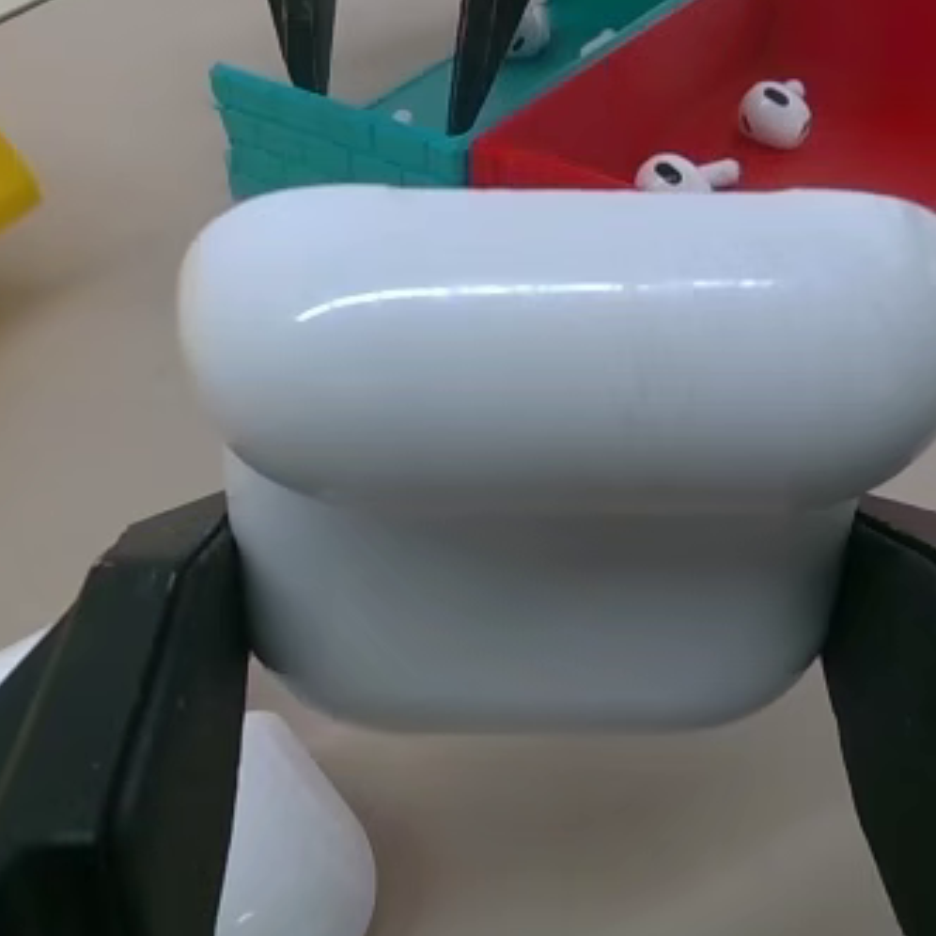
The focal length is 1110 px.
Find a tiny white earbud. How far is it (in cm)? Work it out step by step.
Pixel: (776, 114)
Edges: (740, 114), (810, 114)
Size in the image = 810 - 740 = 70 px
True size: about 1.6 cm
Depth = focal length * true size / size in the image = 1110 * 1.6 / 70 = 25.4 cm
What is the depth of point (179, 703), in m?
0.07
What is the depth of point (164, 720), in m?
0.07
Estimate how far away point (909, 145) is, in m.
0.26
